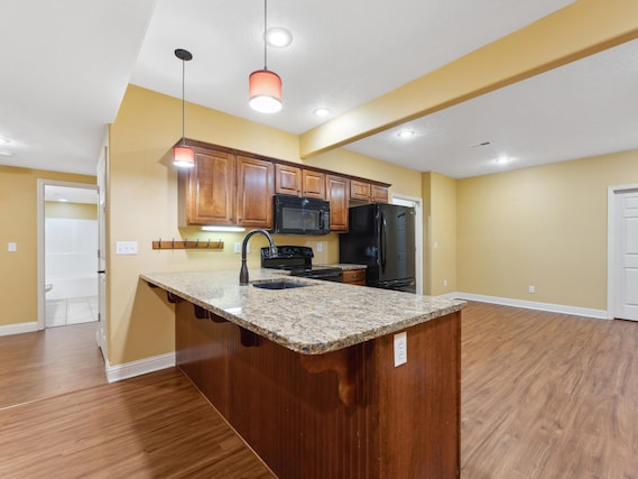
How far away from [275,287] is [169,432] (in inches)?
43.7

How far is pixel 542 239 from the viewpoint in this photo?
200 inches

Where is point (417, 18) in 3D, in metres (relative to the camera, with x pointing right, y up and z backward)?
(0.63, 1.40, -1.87)

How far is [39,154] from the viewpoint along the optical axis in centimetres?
350

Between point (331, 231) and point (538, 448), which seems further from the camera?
point (331, 231)

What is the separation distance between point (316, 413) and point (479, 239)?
5745 mm

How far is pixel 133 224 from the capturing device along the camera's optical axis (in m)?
2.67

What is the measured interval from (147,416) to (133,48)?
234 centimetres

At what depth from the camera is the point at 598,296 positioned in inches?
178

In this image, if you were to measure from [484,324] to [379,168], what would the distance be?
112 inches

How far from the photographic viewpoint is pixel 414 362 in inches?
44.4

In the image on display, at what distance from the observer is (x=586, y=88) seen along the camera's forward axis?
2.62 metres

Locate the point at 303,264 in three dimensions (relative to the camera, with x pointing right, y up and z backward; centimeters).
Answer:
(-19, -30, -365)

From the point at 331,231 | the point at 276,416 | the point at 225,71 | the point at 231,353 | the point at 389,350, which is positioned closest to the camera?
the point at 389,350

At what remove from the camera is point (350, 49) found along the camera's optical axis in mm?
2170

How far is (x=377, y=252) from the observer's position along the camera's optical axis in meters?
3.84

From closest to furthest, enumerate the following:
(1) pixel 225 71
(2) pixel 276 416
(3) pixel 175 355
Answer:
(2) pixel 276 416 → (1) pixel 225 71 → (3) pixel 175 355

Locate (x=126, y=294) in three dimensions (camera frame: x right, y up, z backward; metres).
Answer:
(-1.70, -0.48, -2.65)

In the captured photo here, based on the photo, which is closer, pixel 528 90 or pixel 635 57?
pixel 635 57

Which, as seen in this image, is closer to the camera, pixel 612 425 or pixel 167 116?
pixel 612 425

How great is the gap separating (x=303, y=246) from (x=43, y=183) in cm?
371

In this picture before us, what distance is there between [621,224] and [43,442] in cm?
689

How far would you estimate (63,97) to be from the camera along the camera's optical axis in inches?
86.0
